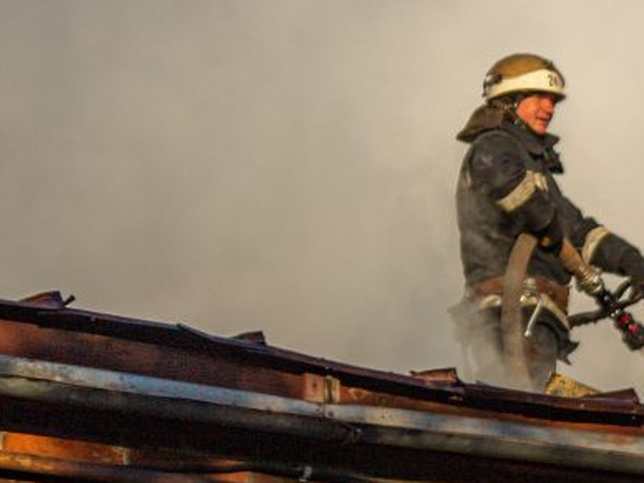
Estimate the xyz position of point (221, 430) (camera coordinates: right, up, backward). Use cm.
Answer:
(-26, -50, -1380)

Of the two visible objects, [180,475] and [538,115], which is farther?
[538,115]

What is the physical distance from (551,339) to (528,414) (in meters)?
8.41

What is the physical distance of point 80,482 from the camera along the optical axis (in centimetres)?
1351

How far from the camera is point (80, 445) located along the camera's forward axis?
44.9 feet

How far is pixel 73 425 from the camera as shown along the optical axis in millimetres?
13645

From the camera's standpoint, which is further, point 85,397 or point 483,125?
point 483,125

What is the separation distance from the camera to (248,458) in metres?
14.0

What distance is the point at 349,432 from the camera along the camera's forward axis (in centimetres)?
1372

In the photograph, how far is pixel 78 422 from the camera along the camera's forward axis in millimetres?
13636

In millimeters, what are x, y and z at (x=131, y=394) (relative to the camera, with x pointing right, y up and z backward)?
(-476, -383, -13200)

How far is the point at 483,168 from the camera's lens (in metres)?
22.6

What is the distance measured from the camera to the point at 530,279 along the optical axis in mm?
22691

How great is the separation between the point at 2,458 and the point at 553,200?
31.6 feet

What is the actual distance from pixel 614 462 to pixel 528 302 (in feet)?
27.2

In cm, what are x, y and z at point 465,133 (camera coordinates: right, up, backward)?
(64, 48, -2336)

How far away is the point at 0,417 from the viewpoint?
13.5 metres

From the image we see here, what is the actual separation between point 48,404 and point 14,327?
23 centimetres

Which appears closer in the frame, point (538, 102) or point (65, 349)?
point (65, 349)

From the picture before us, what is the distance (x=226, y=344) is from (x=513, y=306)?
896cm

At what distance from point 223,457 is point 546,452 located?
89cm
